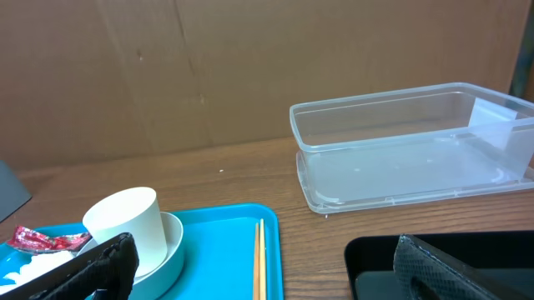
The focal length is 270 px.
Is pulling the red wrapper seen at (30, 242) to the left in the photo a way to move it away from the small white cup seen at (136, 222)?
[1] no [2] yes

2

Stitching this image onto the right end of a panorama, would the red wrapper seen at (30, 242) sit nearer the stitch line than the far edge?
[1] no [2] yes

2

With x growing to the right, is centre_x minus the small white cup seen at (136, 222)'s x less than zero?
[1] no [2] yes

1

